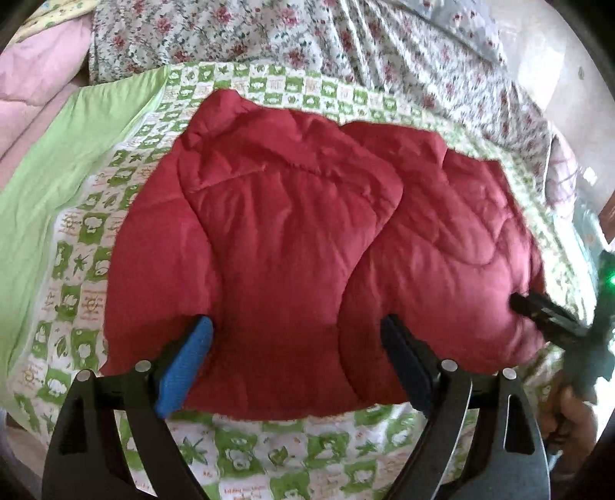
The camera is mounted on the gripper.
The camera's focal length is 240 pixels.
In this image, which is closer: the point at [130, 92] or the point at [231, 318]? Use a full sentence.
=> In the comparison between the point at [130, 92] and the point at [231, 318], the closer to the camera is the point at [231, 318].
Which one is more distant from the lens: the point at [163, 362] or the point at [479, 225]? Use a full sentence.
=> Seen from the camera, of the point at [163, 362] and the point at [479, 225] the further one is the point at [479, 225].
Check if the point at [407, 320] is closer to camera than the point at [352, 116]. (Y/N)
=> Y.
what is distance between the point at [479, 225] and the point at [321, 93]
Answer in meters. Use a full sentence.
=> The straight-line distance between the point at [479, 225] and the point at [321, 93] is 0.450 m.
